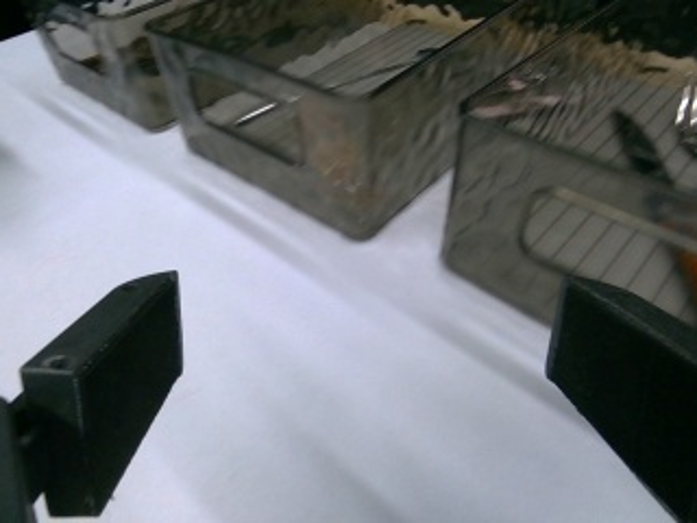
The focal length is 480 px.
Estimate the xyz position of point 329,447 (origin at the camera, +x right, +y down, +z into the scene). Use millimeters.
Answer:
(-7, 65, 164)

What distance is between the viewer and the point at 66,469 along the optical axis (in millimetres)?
63

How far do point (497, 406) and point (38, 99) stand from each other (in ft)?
1.321

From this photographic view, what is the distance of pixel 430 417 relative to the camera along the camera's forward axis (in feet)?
0.558

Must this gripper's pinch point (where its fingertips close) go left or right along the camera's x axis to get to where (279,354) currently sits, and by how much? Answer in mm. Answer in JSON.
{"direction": "left", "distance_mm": 29}

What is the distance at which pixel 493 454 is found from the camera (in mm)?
160

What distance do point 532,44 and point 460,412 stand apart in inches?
8.44

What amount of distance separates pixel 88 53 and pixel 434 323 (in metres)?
0.299

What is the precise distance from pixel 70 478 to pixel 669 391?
0.086 metres

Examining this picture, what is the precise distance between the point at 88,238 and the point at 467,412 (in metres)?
0.207

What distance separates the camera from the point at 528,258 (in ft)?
0.597

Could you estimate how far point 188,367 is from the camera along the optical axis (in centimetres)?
18.8

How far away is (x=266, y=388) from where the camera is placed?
7.10 inches

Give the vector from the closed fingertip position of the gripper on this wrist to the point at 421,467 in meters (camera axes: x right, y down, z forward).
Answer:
(0.023, 0.062, 0.046)

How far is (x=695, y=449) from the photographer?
68mm

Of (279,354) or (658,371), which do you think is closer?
(658,371)

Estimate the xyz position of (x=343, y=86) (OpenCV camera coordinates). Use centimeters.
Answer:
(-0.4, -12.8, 34.6)

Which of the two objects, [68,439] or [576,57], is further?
[576,57]

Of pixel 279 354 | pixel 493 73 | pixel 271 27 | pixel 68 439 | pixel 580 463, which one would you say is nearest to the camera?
pixel 68 439

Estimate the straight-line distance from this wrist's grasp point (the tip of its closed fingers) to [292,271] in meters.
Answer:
0.113

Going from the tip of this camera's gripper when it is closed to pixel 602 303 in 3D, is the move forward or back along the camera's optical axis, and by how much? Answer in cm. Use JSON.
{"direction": "back", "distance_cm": 2.8}

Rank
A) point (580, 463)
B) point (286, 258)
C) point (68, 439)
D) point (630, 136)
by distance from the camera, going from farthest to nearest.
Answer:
point (630, 136), point (286, 258), point (580, 463), point (68, 439)

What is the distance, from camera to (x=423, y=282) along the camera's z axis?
21.4cm

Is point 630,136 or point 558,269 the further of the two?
point 630,136

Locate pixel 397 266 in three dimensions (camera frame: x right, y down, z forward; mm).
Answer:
(22, 3, 221)

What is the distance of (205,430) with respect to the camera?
0.169 meters

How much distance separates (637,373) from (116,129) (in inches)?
13.41
